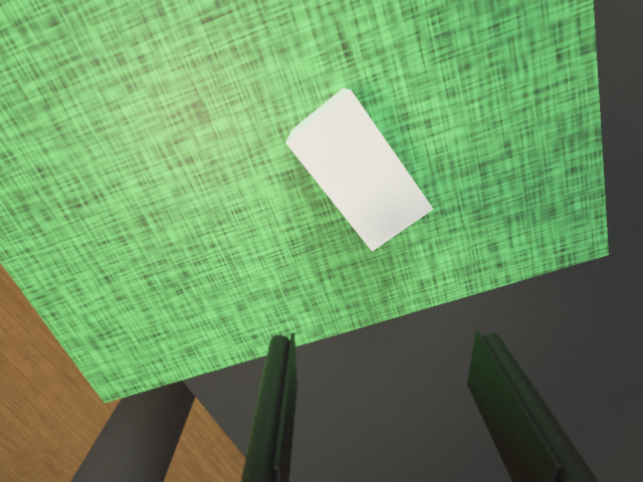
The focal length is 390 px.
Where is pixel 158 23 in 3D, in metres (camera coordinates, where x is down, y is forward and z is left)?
(-0.099, 0.176, 0.075)

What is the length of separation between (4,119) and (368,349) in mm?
235

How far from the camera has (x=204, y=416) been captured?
1284 mm

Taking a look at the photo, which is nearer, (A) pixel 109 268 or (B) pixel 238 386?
(A) pixel 109 268

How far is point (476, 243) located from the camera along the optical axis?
0.723 feet

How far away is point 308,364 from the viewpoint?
0.826 ft

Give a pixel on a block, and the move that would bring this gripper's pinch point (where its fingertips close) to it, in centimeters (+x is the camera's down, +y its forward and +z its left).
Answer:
[358, 169], offset (-5.7, 6.9, -0.1)

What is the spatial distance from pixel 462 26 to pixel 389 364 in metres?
0.196

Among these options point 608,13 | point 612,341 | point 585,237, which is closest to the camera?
point 608,13

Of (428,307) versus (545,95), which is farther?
(428,307)

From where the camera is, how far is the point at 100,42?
0.586 feet

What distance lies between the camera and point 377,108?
192 mm

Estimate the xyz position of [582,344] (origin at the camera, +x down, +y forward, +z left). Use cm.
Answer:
(6.7, 24.9, -16.9)

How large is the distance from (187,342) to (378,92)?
0.185m

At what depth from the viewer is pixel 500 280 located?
230 mm

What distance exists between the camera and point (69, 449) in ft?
4.371

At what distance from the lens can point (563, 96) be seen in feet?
0.627

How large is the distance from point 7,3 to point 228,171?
0.119 m
